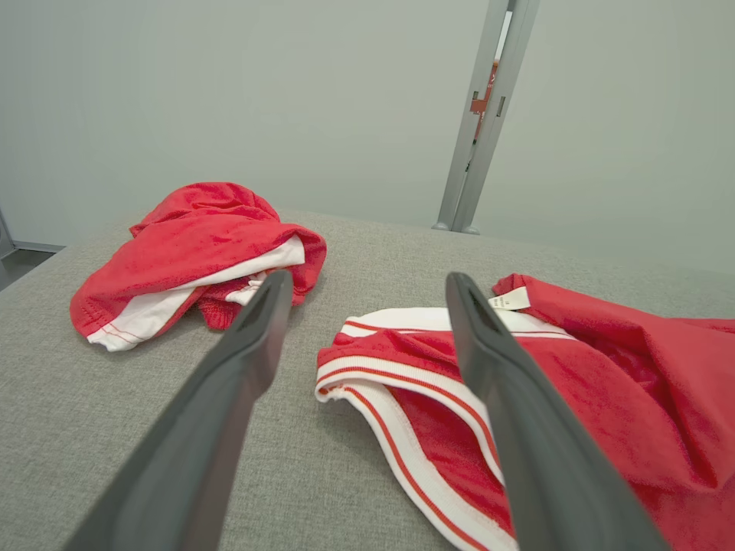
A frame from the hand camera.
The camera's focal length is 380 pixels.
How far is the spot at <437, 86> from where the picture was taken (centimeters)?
The depth is 65.1 centimeters.

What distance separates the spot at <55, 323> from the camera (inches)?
The spot at <55, 323> sits about 10.1 inches away.

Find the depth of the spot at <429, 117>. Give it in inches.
Looks like 26.7 inches.

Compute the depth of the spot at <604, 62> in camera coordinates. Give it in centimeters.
It's about 62.2 centimeters away.

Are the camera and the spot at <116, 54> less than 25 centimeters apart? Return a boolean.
False

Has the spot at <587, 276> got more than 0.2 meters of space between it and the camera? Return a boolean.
True

